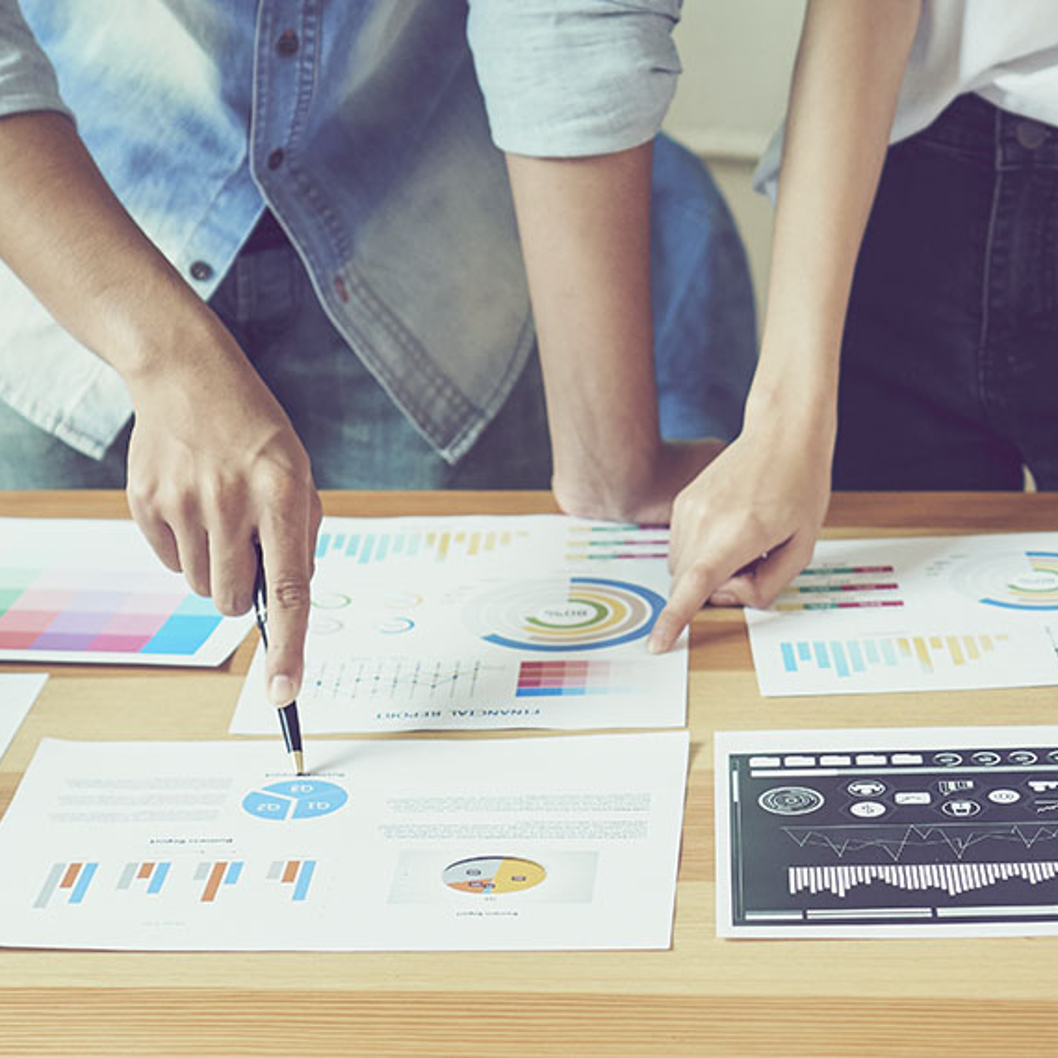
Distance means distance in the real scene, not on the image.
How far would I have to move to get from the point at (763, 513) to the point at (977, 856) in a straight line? roughly 27.9 cm
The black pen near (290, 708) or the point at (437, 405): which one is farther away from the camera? The point at (437, 405) is the farther one.
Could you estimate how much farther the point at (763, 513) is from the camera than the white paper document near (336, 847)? I'd say 20.9 cm.
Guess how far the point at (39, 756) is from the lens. The depth is 104.4 cm.
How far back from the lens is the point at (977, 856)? Roughly 95.3 cm from the viewpoint.
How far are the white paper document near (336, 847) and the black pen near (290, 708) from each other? Around 8.5 cm.
